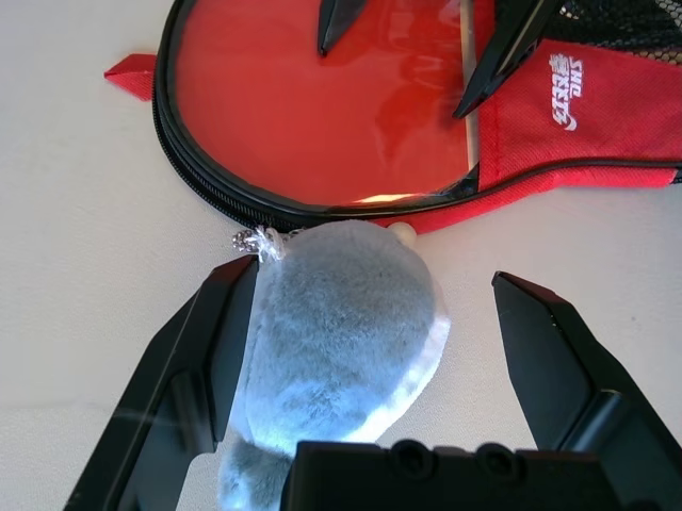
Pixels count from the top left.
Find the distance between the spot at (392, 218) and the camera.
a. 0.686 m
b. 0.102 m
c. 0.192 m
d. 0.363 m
c.
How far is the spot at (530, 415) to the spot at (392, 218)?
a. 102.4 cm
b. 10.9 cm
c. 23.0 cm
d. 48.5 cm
b.
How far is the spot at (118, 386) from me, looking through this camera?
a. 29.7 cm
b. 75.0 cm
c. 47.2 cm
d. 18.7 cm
d.
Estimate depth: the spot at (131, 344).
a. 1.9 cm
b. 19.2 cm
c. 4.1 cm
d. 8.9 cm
b.
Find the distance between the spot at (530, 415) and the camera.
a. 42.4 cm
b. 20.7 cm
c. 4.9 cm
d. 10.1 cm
d.
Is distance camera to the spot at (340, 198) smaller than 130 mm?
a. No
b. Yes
a.
